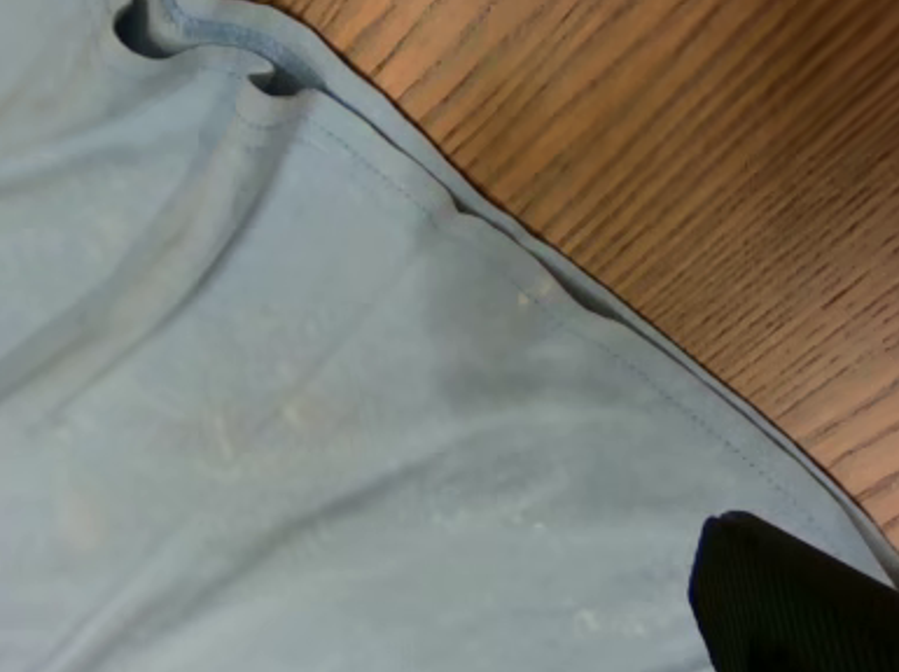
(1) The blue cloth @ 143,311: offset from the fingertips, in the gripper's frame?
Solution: 6.8 cm left, 4.8 cm down, 15.7 cm forward
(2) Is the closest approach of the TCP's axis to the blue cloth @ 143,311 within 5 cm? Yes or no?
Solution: no
